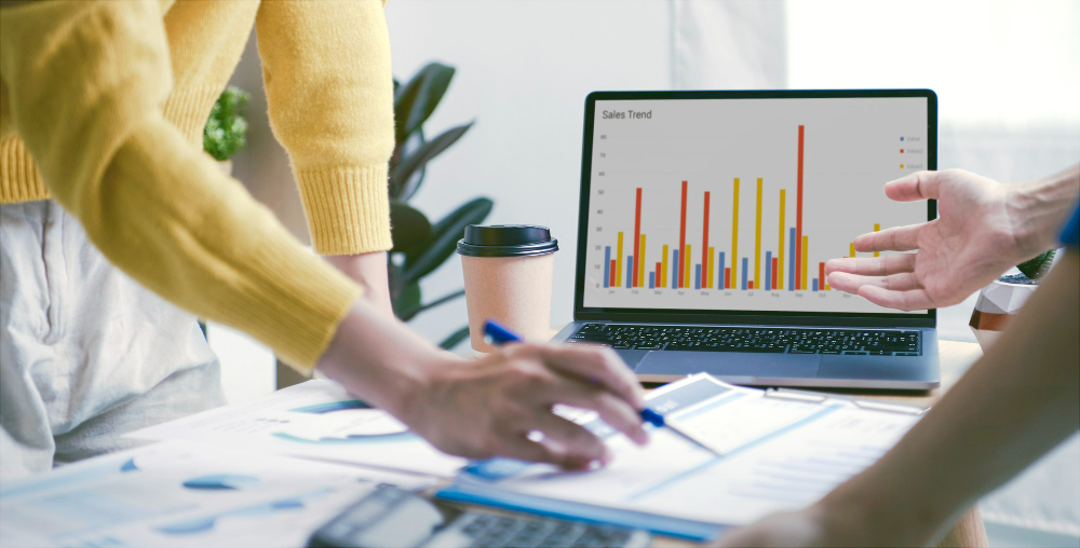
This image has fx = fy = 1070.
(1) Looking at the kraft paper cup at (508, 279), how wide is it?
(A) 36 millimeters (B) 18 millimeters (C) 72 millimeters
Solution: (C) 72 millimeters
